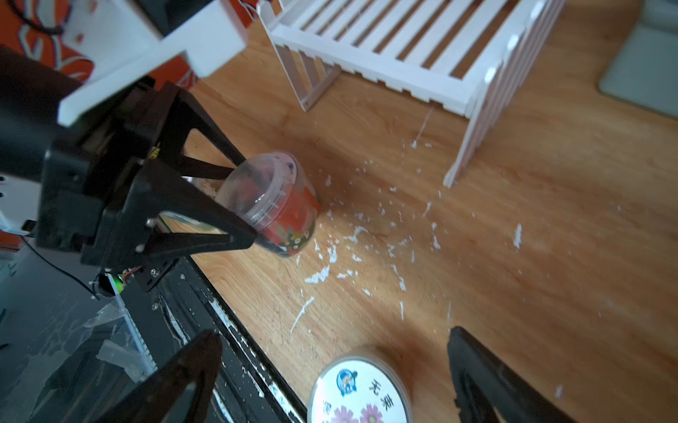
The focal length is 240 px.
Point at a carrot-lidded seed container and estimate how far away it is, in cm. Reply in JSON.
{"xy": [267, 191], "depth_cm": 17.8}
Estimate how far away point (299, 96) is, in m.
0.434
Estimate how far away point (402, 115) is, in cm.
39.0
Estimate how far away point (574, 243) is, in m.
0.260
